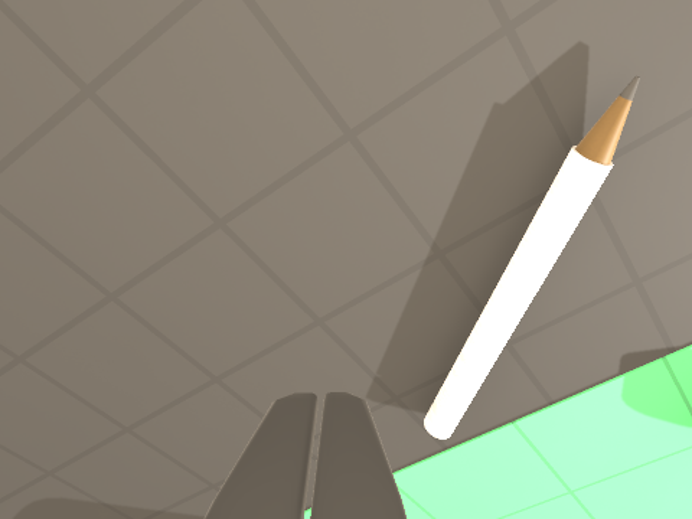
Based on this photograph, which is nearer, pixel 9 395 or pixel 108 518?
pixel 9 395

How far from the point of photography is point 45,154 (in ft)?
0.448

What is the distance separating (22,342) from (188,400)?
5.4 cm

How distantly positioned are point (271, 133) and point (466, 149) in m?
0.049

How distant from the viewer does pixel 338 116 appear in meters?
0.129

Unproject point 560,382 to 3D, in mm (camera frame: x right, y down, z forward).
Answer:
(74, 42, 180)

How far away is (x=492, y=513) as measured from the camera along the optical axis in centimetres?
22.4

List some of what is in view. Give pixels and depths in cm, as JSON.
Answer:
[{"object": "pen", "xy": [531, 263], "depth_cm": 14.0}]

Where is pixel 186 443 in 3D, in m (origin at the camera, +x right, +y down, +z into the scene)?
(-0.058, 0.068, 0.200)

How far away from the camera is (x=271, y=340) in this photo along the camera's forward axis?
0.560 feet

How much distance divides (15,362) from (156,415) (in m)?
0.047

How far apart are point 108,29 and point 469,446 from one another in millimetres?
174

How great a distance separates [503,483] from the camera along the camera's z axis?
0.695 ft

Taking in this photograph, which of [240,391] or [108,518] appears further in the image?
[108,518]

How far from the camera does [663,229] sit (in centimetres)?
14.5

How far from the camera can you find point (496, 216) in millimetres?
144

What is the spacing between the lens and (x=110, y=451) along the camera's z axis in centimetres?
20.3
